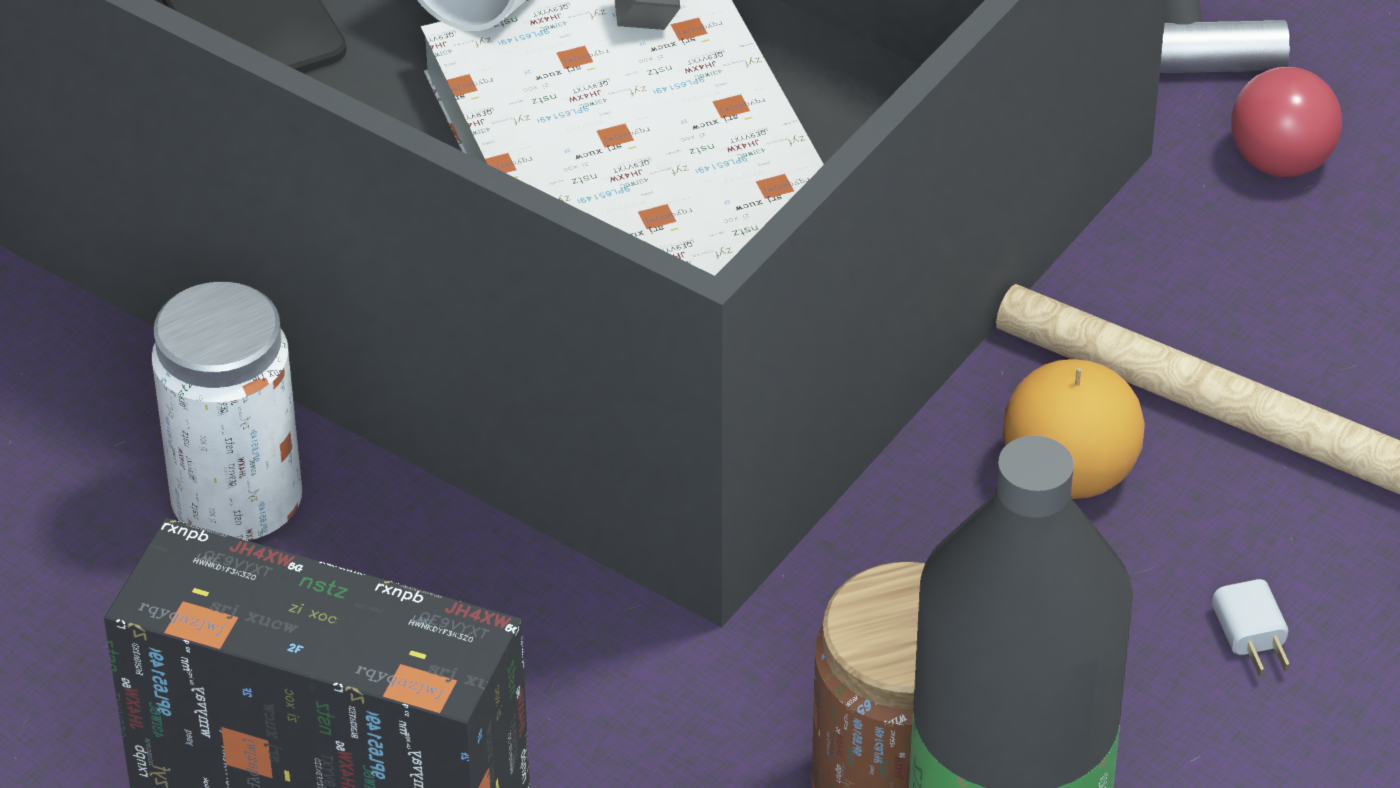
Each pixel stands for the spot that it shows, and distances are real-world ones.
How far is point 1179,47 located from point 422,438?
19.13 inches

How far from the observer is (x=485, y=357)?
208.5 cm

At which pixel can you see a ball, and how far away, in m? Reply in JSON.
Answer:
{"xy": [1286, 122], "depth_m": 2.280}

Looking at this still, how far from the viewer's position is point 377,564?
213.7 cm

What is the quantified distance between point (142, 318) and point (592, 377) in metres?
0.314

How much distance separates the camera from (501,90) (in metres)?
2.317

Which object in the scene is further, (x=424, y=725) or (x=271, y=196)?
(x=271, y=196)

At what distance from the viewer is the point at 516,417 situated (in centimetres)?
210.1

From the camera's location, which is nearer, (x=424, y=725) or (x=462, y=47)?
(x=424, y=725)

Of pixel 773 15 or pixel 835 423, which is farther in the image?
pixel 773 15

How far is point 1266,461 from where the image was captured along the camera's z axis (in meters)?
2.182

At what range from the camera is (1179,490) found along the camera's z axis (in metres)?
2.169

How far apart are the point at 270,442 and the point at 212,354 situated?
62 mm

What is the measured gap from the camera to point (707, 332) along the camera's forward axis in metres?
1.968

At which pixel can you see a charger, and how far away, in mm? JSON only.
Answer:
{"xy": [1251, 620], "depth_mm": 2089}

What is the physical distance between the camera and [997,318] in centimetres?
222.9

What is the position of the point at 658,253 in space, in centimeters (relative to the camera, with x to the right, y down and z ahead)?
(-1.9, -6.3, 197.1)

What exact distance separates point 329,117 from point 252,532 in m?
0.223

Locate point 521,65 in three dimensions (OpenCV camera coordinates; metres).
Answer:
(-0.094, -0.174, 2.330)
